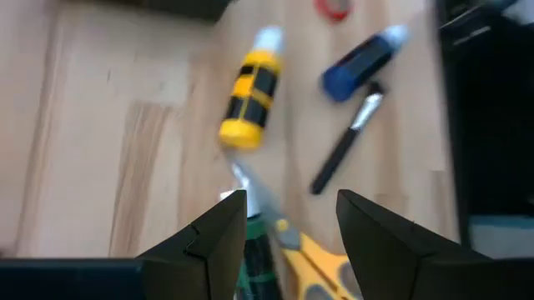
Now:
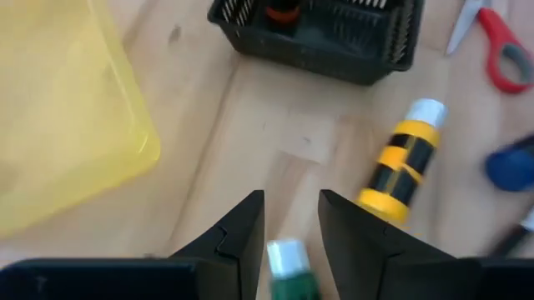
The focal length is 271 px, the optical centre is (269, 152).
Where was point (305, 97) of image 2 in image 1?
[151, 38]
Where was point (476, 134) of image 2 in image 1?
[315, 58]
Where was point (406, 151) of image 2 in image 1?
[252, 78]
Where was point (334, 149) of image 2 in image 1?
[191, 89]
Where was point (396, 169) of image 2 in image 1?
[245, 97]
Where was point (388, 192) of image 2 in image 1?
[241, 118]
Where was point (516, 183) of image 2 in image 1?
[342, 93]
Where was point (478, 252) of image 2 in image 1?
[325, 155]
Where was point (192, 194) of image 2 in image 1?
[37, 165]
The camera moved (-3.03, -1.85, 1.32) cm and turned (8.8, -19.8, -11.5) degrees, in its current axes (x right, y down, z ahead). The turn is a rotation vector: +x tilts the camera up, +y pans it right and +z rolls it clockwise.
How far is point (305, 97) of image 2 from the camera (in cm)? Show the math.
Same point in image 1: (151, 38)
Lens distortion: small
With the camera's turn undone = (151, 38) rotated by (-8.8, 19.8, 11.5) degrees = (272, 81)
Disparity in x = 272 - 305 = -33 px
Pixels from centre = 272 - 269 = 3 px
Depth = (focal length · move right - pixels from centre · move ahead) / disparity = (271 · (-3.03) - 3 · 1.32) / (-33) = (-821.13 - 3.96) / (-33) = -825.09 / (-33) = 25.0 cm
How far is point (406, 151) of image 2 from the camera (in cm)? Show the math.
Same point in image 1: (252, 78)
Lens distortion: small
With the camera's turn undone = (252, 78) rotated by (-8.8, 19.8, 11.5) degrees = (358, 127)
Disparity in x = 358 - 406 = -48 px
Pixels from centre = 358 - 269 = 89 px
Depth = (focal length · move right - pixels from centre · move ahead) / disparity = (271 · (-3.03) - 89 · 1.32) / (-48) = (-821.13 - 117.48) / (-48) = -938.61 / (-48) = 19.6 cm
